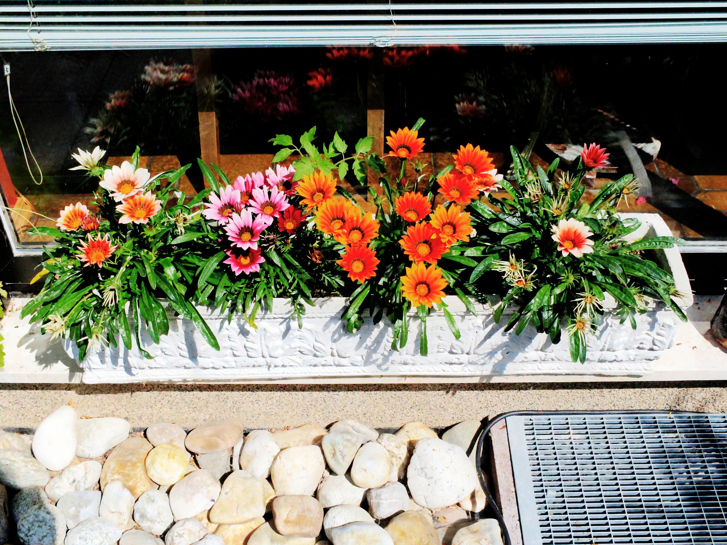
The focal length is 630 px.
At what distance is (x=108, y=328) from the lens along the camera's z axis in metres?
2.20

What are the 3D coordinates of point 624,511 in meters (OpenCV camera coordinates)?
(1.00, 0.91, 2.43)

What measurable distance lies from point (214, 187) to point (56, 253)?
2.13ft

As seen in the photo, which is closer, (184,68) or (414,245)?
(414,245)

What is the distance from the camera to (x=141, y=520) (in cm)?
237

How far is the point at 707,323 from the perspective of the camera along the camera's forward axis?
2.93 m

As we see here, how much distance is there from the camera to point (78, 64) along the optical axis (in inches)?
95.6

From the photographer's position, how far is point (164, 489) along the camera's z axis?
2486 millimetres

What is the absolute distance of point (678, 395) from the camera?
2789mm

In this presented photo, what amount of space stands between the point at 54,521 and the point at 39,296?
2.77 feet

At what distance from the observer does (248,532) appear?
238 cm

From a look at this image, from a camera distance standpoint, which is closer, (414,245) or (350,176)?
(414,245)

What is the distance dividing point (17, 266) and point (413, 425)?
6.29 ft

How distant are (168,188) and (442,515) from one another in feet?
5.37

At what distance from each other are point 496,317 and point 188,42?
61.6 inches

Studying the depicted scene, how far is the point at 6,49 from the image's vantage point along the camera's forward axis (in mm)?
2352

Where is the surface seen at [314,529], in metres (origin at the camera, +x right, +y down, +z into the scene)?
(-0.18, 0.95, 2.33)

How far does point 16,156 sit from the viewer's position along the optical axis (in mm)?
2635

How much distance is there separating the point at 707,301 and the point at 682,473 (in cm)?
93

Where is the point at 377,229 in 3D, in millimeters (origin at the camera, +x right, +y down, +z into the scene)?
(48, -145, 2143)

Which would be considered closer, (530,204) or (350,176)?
(530,204)
